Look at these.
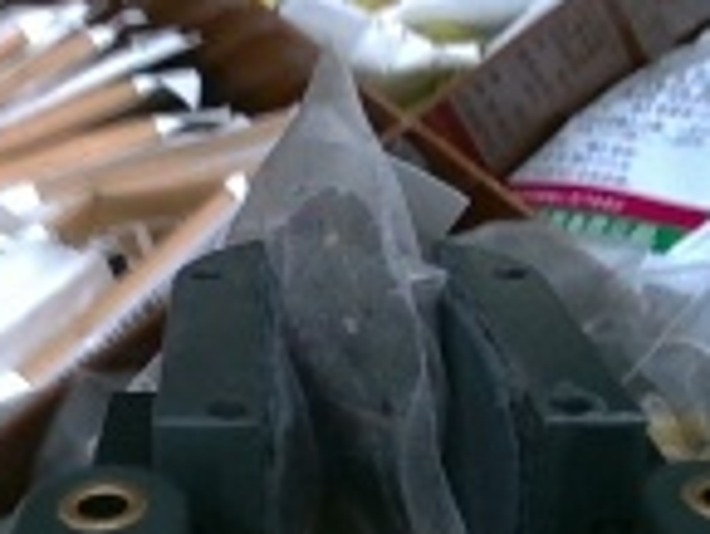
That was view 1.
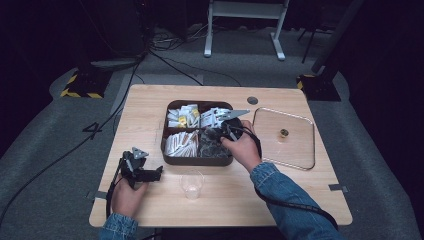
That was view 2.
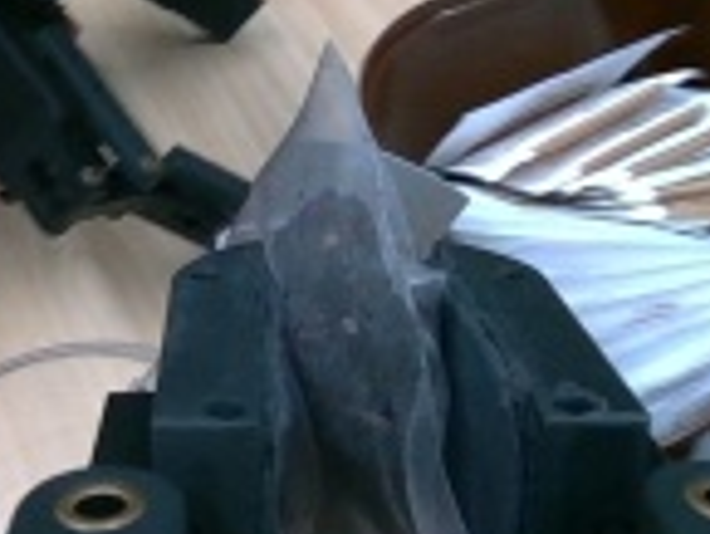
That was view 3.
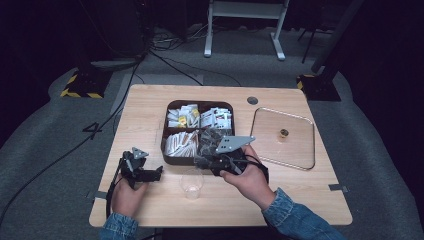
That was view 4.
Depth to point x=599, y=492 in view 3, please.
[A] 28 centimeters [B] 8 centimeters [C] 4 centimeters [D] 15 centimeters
B
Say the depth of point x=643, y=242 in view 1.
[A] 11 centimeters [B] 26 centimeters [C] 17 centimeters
C
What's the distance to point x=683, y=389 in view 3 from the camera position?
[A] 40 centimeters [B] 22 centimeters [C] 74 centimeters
B
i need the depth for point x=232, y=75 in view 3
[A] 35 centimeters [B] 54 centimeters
A
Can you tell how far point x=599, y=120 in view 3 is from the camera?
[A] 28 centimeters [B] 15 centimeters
A
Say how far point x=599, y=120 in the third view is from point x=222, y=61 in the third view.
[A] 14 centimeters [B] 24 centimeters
A
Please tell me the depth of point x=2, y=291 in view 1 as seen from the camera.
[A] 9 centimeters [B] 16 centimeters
B
